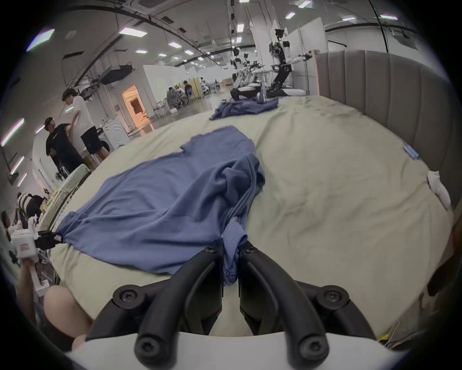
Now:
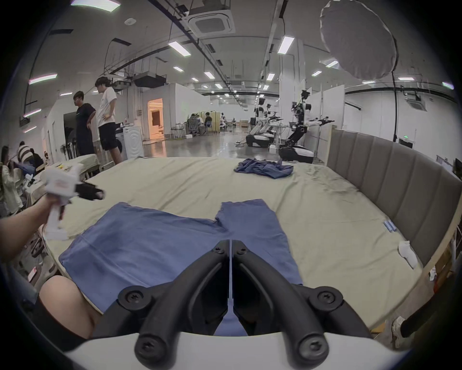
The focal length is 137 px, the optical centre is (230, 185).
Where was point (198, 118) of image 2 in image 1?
[178, 90]
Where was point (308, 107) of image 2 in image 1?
[286, 44]
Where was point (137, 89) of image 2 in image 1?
[106, 87]
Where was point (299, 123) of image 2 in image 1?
[281, 63]
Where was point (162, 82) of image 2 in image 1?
[129, 70]
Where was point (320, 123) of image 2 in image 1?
[304, 58]
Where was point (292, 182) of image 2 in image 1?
[279, 112]
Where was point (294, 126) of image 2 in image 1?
[277, 67]
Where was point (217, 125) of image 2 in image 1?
[199, 91]
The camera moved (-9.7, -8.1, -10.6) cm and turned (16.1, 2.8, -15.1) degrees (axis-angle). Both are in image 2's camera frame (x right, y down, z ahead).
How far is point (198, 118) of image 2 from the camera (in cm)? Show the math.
In image 1: (178, 90)
Lens distortion: too large to triangulate
Estimated depth ≈ 633.4 cm
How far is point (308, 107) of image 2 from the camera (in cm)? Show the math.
In image 1: (286, 44)
Lens distortion: too large to triangulate
Estimated depth ≈ 192.3 cm
